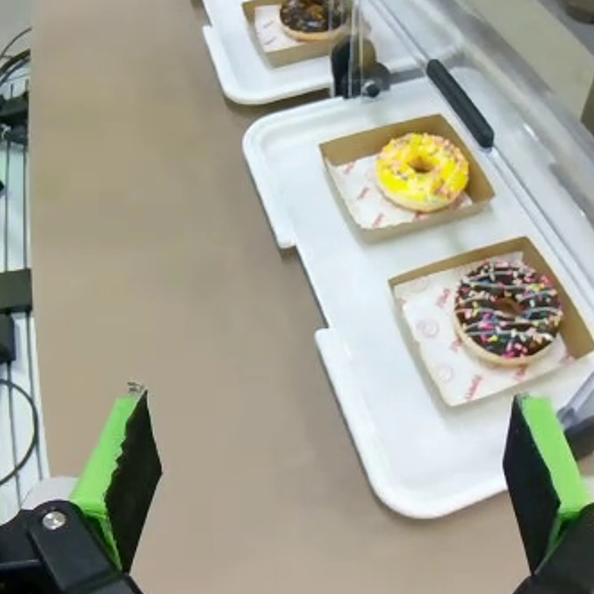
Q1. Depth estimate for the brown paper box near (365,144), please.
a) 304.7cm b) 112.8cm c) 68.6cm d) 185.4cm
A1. c) 68.6cm

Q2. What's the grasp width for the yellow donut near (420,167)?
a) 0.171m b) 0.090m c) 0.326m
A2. b) 0.090m

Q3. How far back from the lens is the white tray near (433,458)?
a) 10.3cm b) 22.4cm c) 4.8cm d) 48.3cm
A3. d) 48.3cm

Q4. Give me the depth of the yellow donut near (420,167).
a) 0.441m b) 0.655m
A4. b) 0.655m

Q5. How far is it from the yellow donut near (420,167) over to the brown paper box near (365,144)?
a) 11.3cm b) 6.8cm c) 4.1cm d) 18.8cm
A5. b) 6.8cm

